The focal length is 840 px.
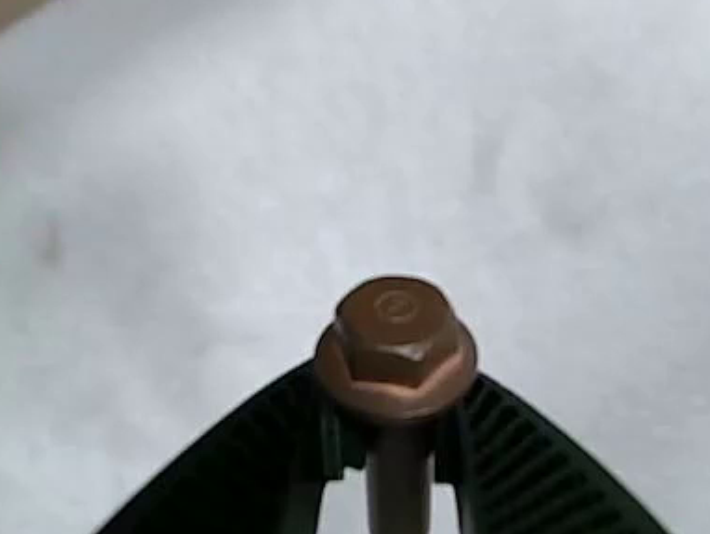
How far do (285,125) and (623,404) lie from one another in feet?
0.360

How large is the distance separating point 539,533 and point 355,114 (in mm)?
121

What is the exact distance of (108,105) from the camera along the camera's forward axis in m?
0.200

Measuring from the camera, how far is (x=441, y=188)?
19.8cm

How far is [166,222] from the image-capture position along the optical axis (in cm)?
20.8

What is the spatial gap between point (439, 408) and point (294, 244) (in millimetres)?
97

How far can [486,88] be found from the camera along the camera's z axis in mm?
188

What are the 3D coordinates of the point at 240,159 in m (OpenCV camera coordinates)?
(-0.027, -0.025, 0.201)

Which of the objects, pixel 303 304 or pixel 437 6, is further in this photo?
pixel 303 304

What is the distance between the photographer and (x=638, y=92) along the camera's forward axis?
0.606ft

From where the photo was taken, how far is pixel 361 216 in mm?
202

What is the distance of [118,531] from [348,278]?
11.8 centimetres

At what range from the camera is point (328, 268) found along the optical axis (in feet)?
0.681

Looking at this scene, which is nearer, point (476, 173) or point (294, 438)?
point (294, 438)

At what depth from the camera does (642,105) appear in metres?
0.186

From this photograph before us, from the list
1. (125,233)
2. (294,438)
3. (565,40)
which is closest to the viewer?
(294,438)

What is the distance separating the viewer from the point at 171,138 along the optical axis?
20.1 cm

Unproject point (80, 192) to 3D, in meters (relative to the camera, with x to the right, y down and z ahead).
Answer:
(-0.065, -0.018, 0.208)

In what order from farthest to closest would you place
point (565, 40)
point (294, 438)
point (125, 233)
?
point (125, 233), point (565, 40), point (294, 438)

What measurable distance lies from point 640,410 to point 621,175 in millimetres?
62

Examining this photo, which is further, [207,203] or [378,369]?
[207,203]

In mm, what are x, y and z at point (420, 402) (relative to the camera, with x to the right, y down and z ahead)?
(9, 19, 116)

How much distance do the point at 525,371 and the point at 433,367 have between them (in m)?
0.101
